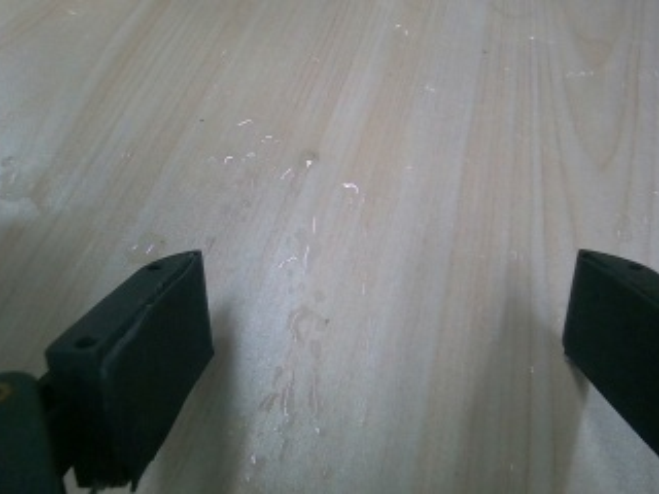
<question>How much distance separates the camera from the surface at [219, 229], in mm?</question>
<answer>That's 117 millimeters.</answer>
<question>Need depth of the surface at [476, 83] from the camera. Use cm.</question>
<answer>14.1 centimeters from the camera.</answer>
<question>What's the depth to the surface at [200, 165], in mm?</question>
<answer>Depth: 127 millimeters.</answer>
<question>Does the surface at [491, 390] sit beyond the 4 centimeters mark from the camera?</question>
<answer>Yes.</answer>
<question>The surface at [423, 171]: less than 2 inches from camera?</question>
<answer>No.</answer>
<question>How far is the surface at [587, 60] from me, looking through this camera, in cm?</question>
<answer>14.6 centimeters.</answer>
